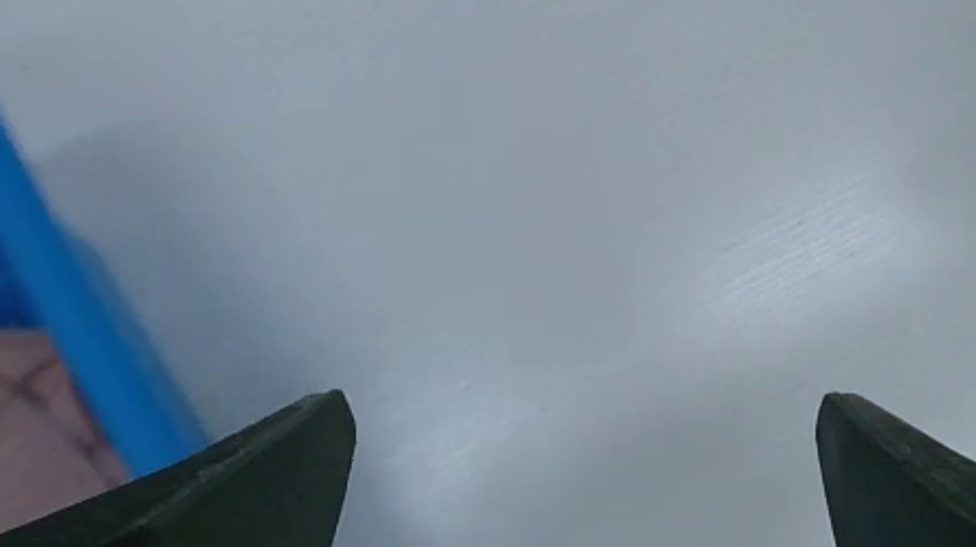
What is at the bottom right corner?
A dark gripper finger
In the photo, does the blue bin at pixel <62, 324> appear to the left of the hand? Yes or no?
yes
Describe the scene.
A close, slightly blurry view shows a mostly bare, pale grey surface with soft shiny reflections. A blue edge runs along the left side, with a pinkish-brown area marked by dark lines beyond it. Two dark gripper fingers reach in from the bottom corners.
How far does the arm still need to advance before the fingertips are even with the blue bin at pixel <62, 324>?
around 7.9 centimeters
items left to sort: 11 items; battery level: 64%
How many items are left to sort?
There are 11 items left to sort.
